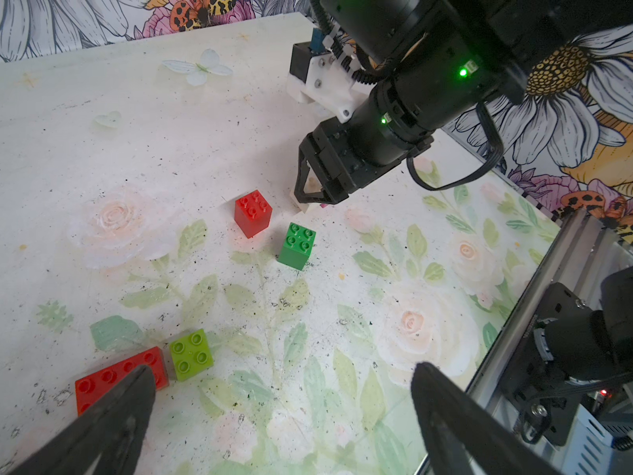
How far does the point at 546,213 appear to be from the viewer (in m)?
0.540

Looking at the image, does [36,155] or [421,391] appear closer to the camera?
[421,391]

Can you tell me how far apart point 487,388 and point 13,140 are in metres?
0.620

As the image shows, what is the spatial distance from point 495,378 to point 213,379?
1.000 feet

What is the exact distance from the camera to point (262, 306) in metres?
0.284

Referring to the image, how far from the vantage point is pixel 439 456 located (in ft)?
0.294

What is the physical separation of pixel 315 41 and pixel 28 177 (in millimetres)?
353

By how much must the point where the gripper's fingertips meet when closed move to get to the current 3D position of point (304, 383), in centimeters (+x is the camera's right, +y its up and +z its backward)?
(-0.2, -8.4, -16.6)

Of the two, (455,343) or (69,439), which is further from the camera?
(455,343)

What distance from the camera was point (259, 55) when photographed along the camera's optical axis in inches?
20.13

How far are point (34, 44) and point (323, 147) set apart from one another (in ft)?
1.679

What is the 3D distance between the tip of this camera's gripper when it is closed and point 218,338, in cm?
18.8

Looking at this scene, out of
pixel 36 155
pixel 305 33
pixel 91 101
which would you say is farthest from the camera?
pixel 305 33

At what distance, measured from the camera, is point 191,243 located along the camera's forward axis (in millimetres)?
293

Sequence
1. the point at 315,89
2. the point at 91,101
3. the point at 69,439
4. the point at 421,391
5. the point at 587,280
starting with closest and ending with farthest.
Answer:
the point at 69,439
the point at 421,391
the point at 315,89
the point at 91,101
the point at 587,280

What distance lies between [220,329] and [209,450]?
91 mm

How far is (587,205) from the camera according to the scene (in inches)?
20.96

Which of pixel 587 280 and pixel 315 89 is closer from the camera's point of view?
pixel 315 89

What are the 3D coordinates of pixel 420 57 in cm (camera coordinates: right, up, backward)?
(6.9, 11.5, -18.7)

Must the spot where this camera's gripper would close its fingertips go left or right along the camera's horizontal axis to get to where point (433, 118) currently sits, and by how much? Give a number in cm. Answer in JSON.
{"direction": "right", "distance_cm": 9.6}

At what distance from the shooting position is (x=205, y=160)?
35.4 centimetres

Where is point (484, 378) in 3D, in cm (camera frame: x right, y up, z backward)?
(18.3, -14.5, -32.2)

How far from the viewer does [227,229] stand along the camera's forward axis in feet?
1.033

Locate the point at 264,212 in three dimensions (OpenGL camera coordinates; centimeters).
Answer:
(-6.1, 2.7, -29.7)

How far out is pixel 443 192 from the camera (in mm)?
455

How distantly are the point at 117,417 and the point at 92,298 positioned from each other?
0.235m

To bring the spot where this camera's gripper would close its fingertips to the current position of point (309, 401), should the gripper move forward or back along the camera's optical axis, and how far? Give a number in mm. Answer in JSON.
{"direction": "forward", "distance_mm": 160}
